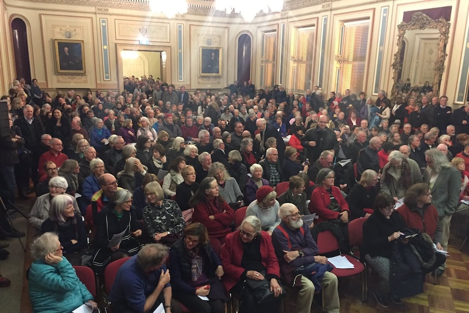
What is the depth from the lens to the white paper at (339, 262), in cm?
395.1
